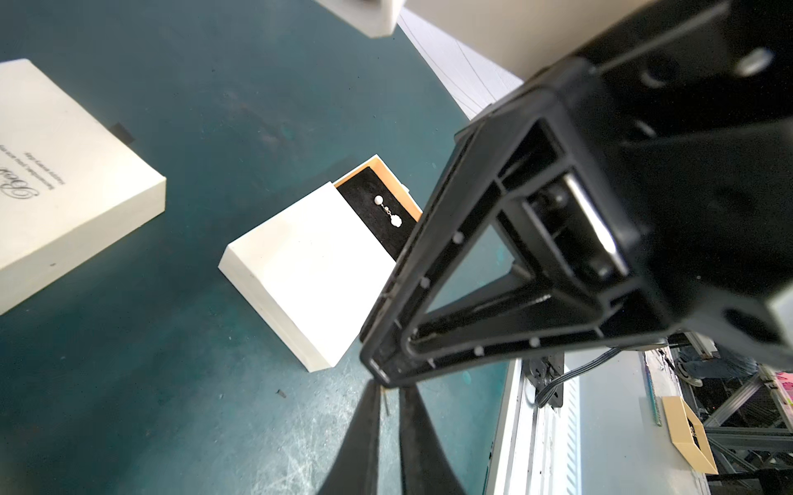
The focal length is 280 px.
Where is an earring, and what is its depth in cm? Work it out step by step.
Pixel: (378, 198)
Edge pixels: (375, 197), (400, 225)
Size in the image = √((400 - 375)² + (225 - 197)²) = 38 px
Actual size ≈ 3.4 cm
Depth = focal length · actual size / size in the image = 280 · 3.4 / 38 = 25.1 cm
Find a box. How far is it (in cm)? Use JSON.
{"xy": [309, 267], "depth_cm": 17.7}
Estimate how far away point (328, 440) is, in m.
0.18
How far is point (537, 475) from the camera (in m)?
0.28
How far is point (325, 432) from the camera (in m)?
0.18
